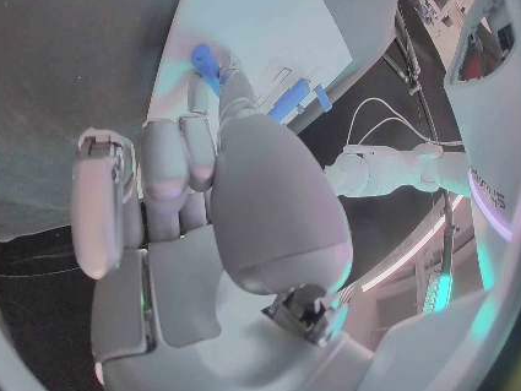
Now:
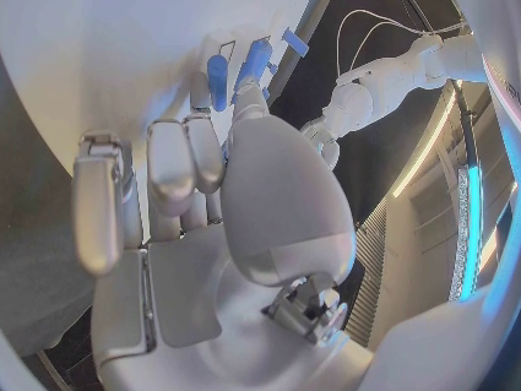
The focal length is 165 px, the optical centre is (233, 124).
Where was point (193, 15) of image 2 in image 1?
[279, 38]
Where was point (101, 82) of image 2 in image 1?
[222, 38]
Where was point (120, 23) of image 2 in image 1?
[251, 16]
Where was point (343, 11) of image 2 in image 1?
[365, 95]
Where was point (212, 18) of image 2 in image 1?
[285, 48]
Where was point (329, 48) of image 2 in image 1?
[344, 121]
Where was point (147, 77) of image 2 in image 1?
[240, 57]
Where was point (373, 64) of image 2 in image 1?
[378, 148]
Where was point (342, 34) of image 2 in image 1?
[359, 114]
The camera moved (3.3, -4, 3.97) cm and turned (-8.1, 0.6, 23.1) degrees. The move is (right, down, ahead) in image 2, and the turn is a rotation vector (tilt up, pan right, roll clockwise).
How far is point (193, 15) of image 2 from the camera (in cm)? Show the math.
In image 1: (279, 38)
Lens distortion: too large to triangulate
Depth by eye ≈ 8.9 cm
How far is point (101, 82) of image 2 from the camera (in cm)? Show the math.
In image 1: (222, 38)
Lens distortion: too large to triangulate
Depth by eye ≈ 6.3 cm
